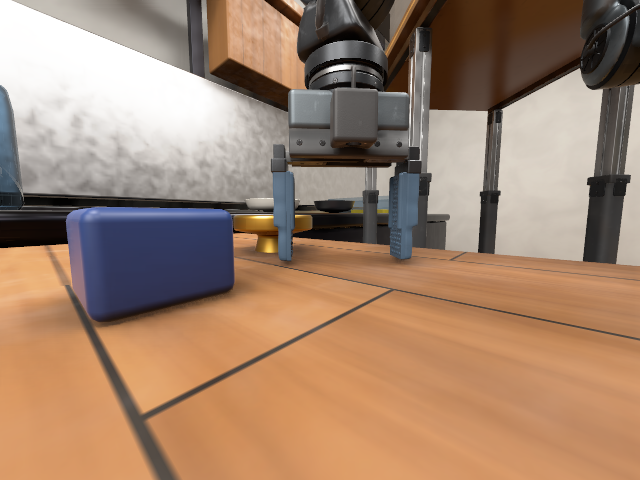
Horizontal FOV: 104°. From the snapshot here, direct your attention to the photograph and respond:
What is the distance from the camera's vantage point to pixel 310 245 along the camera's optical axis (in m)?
0.345

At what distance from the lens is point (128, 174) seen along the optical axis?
105.0 centimetres

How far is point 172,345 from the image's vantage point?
8.1 centimetres

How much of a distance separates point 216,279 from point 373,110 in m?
0.149

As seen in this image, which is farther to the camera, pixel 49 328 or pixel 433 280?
pixel 433 280

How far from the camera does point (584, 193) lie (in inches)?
92.07

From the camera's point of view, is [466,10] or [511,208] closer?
[466,10]

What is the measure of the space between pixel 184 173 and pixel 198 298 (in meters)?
1.294

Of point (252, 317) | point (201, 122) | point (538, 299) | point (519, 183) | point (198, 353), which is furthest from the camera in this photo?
point (519, 183)

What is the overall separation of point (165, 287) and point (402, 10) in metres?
3.577

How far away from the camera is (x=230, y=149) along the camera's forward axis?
1.384m

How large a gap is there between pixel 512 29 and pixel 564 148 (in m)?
2.643

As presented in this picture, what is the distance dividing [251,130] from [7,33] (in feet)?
2.950

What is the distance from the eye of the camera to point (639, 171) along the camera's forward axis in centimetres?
211.9

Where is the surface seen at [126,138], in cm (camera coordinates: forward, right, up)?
(103.7, -80.2, 42.1)

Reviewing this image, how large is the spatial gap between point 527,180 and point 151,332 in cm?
340.9

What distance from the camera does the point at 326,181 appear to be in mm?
2017

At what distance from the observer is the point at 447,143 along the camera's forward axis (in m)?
3.062

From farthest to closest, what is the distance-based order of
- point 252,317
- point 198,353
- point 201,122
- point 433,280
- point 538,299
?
1. point 201,122
2. point 433,280
3. point 538,299
4. point 252,317
5. point 198,353

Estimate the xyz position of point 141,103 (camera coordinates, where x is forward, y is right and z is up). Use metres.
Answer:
(1.068, -0.762, 0.582)

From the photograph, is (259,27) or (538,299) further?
(259,27)

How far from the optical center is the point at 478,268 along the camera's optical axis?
195 mm

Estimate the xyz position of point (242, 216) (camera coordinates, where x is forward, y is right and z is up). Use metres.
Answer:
(0.264, -0.082, 0.025)
